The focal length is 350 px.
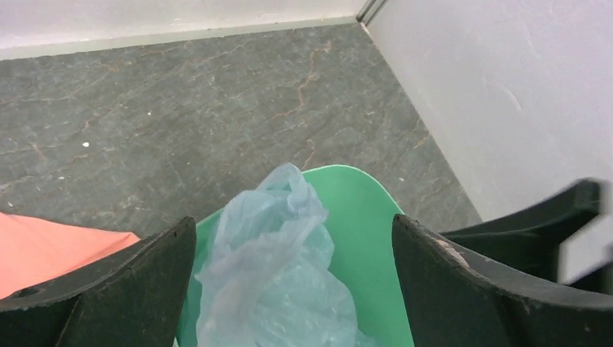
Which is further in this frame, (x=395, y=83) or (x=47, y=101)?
(x=395, y=83)

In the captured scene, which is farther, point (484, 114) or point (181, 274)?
point (484, 114)

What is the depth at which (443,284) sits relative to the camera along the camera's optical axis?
9.7 centimetres

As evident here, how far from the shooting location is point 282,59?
679mm

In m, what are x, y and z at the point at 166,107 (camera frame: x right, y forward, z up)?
(-0.217, 0.536, 0.102)

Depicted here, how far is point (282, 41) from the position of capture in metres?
0.699

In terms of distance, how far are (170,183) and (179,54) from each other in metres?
0.234

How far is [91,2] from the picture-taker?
48.6 centimetres

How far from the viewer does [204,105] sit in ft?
1.860

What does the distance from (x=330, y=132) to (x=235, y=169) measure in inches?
8.09

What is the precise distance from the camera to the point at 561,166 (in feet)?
2.081

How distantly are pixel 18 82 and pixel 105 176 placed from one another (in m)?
0.174

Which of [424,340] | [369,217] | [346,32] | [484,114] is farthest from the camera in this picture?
[346,32]

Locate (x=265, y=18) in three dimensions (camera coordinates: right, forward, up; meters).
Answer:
(-0.081, 0.693, 0.306)

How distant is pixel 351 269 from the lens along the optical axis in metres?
0.373

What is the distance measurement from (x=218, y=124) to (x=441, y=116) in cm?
50.0

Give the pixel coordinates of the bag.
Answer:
(272, 284)

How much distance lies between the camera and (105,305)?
7.7 cm
